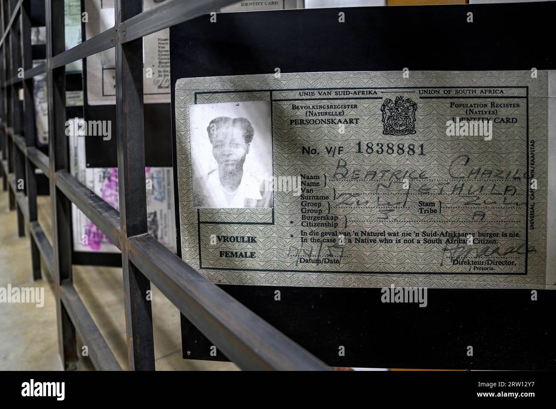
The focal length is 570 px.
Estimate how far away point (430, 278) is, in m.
0.979
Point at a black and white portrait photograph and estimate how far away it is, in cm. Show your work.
Pixel: (231, 154)
Edges: (230, 103), (232, 206)
Size in pixels = sqrt((232 - 230)^2 + (206 - 103)^2) = 103 px
Physical size: about 18.0 cm
Distance from the camera = focal length * physical size / size in pixels = 570 * 18.0 / 103 = 99.6 cm
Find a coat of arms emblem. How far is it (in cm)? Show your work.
Pixel: (398, 116)
Edges: (397, 134), (400, 96)
Size in pixels = sqrt((400 - 397)^2 + (134 - 96)^2) = 38 px
Physical size: about 6.4 cm
Distance from the camera = focal length * physical size / size in pixels = 570 * 6.4 / 38 = 96.0 cm
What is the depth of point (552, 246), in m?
0.964
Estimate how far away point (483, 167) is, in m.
0.949
